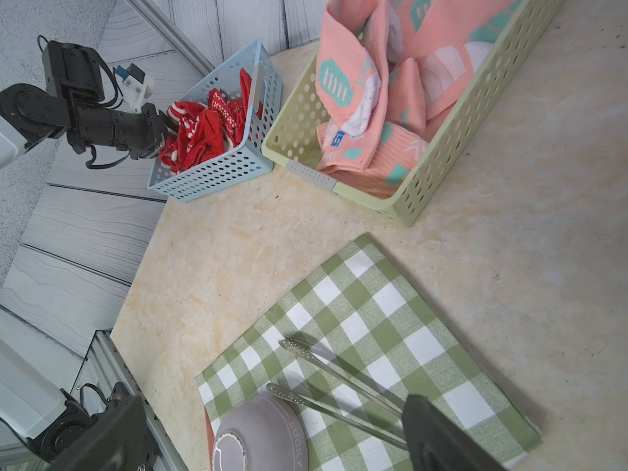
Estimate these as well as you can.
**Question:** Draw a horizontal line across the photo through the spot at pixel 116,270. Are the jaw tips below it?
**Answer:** Yes.

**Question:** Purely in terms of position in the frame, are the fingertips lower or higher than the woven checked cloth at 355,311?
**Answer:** Lower.

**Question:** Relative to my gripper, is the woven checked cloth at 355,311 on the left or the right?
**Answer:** Right.

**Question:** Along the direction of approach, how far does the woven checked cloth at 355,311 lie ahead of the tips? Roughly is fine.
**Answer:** Roughly 17 cm.

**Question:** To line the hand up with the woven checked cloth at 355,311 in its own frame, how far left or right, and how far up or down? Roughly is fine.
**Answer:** Right 9 cm, then down 10 cm.

